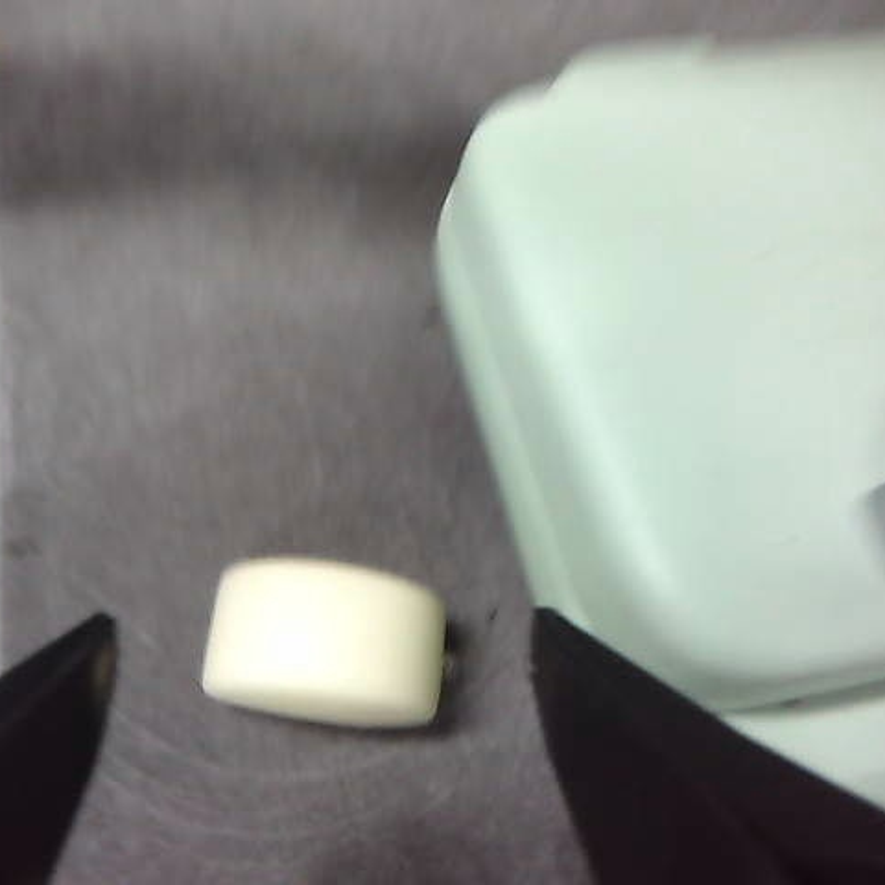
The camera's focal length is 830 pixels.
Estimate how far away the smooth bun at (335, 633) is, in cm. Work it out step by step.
Physical span ≈ 4.3 cm
Edges: (320, 723), (347, 563)
Span in the image = √((347 - 320)² + (723 - 563)²) = 162 px
Distance = focal length × physical span / span in the image = 830 × 4.3 / 162 = 22.0 cm
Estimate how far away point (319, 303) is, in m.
0.30
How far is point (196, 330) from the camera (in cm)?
29.1
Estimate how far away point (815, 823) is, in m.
0.07
